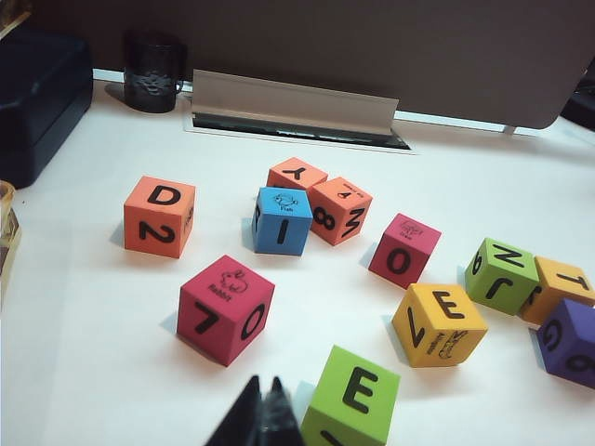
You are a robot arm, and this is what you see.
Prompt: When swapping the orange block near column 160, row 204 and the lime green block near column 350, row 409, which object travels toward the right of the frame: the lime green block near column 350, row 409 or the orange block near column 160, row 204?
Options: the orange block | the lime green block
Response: the orange block

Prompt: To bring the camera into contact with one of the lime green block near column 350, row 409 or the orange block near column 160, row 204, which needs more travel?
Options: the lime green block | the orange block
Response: the orange block

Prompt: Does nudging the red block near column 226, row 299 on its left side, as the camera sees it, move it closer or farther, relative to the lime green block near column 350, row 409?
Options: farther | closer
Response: closer

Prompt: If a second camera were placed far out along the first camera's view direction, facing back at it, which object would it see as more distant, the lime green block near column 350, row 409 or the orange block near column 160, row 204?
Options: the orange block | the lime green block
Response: the lime green block

